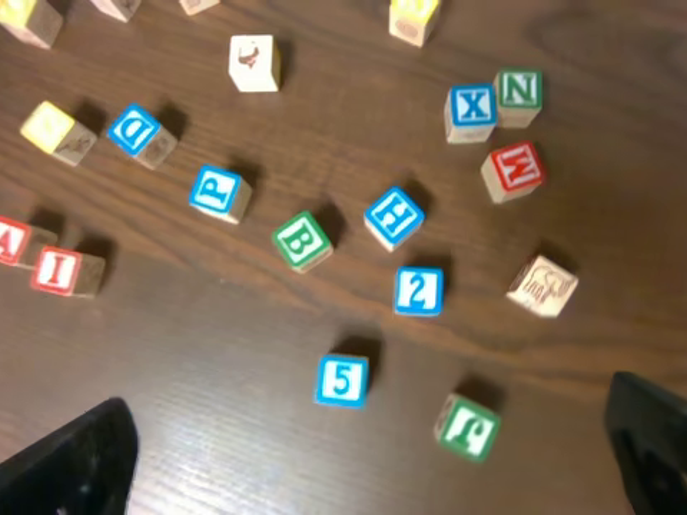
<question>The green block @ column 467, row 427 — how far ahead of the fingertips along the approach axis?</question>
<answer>5.9 in</answer>
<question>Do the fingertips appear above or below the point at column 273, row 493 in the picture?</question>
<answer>Above</answer>
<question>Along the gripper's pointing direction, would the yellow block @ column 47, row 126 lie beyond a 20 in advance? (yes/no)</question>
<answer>No</answer>
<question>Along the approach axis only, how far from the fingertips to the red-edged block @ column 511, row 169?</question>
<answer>9.4 in</answer>
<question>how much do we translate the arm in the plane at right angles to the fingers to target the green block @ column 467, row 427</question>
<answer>Right by 2.7 in; down by 5.8 in</answer>
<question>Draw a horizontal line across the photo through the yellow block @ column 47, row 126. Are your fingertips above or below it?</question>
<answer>Below</answer>
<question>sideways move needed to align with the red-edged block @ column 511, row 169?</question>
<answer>Right by 4.1 in</answer>
